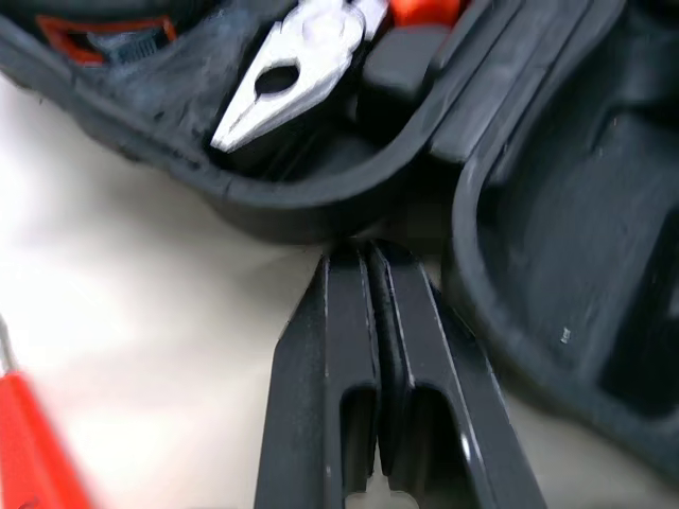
Q1. The spot at pixel column 431, row 288 vs the spot at pixel column 184, row 275, which is nearer the lens? Answer in a sentence.
A1. Looking at the spot at pixel column 431, row 288 and the spot at pixel column 184, row 275, the camera sits closer to the spot at pixel column 431, row 288.

Q2. Along the viewing direction, how far away is the spot at pixel column 71, row 290? Roughly is fine. Answer in a sentence.
A2. Relative to the camera, the spot at pixel column 71, row 290 sits at a depth of 4 in.

Q3. Quick one: depth of the spot at pixel column 190, row 252? Roughly is fine. Answer in a sentence.
A3. From the look of it, the spot at pixel column 190, row 252 is 4 in from the camera.

Q4. the depth at the spot at pixel column 137, row 308? Roughly is fine. Answer in a sentence.
A4. From the look of it, the spot at pixel column 137, row 308 is 4 in from the camera.

Q5. Estimate how far from the lens the spot at pixel column 154, row 84 is. Roughly is fine. Answer in a sentence.
A5. Relative to the camera, the spot at pixel column 154, row 84 sits at a depth of 4 in.

Q6. What's the depth of the spot at pixel column 458, row 83 in this frame? Roughly is fine. Answer in a sentence.
A6. The spot at pixel column 458, row 83 appears at a camera distance of 3 in.

Q7. If you measured straight from the spot at pixel column 71, row 290 to the spot at pixel column 431, row 288 with a ruler, what would you get? Roughly is fine. Answer in a sentence.
A7. The spot at pixel column 431, row 288 lies at a distance from the spot at pixel column 71, row 290 of about 3 in.

